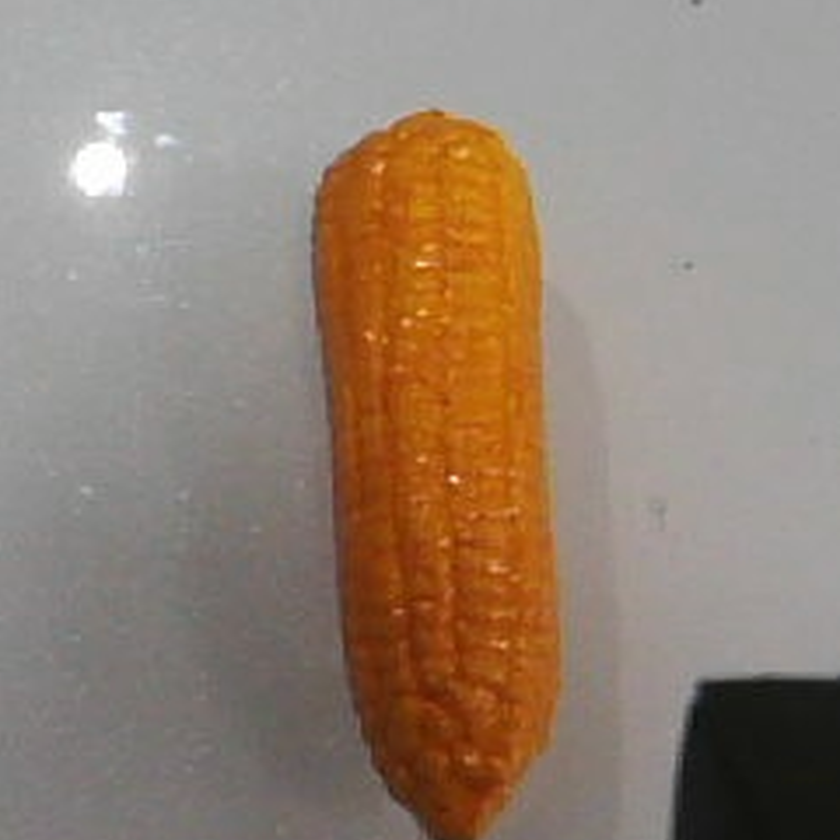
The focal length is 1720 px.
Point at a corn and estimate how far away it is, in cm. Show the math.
Location: (425, 232)
Endpoints: (335, 487), (544, 471)
Size in the image = √((544 − 335)² + (487 − 471)²) = 210 px
Real size ≈ 3.7 cm
Distance from the camera = focal length × real size / size in the image = 1720 × 3.7 / 210 = 30.3 cm
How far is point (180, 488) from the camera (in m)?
0.35
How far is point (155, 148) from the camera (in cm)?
38.9
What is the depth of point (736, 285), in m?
0.35
